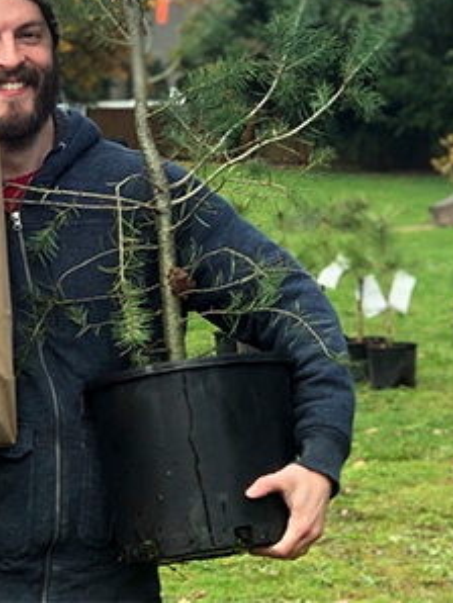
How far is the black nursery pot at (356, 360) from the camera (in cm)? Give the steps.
Opposite edges: (356, 337), (361, 383)
Actual span ≈ 29.3 cm
Span in pixels = √((361 − 356)² + (383 − 337)²) = 46 px
Focal length ≈ 1490 px
Depth = focal length × actual span ÷ span in pixels = 1490 × 29.3 ÷ 46 = 949.1 cm
